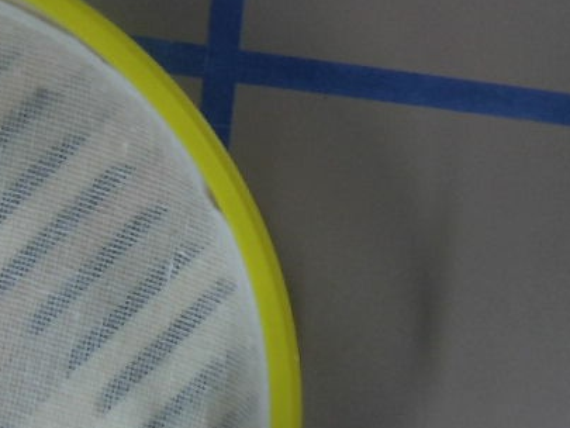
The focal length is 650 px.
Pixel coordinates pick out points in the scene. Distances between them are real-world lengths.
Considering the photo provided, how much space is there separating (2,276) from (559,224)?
161 millimetres

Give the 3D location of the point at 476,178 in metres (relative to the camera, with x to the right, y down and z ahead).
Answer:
(0.057, -0.011, 0.198)

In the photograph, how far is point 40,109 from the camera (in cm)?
16.9

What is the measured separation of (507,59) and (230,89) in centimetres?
8.3

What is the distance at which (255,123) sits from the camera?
0.195 meters

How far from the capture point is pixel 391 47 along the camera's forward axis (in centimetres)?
19.8

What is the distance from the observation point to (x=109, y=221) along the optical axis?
169mm

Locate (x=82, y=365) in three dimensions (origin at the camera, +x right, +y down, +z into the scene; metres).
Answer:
(-0.054, 0.040, 0.169)

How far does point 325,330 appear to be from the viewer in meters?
0.195

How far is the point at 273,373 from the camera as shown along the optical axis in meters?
0.135

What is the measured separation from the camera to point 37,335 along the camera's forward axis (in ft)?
0.555

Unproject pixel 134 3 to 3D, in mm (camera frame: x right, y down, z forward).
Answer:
(-44, -62, 195)

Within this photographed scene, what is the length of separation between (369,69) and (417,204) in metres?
0.043

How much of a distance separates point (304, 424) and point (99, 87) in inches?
4.44

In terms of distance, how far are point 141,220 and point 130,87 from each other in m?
0.033

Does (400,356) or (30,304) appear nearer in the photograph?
(30,304)

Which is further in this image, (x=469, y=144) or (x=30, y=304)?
(x=469, y=144)

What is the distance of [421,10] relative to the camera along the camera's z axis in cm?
19.8

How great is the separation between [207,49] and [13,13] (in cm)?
5.6

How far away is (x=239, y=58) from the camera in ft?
0.640
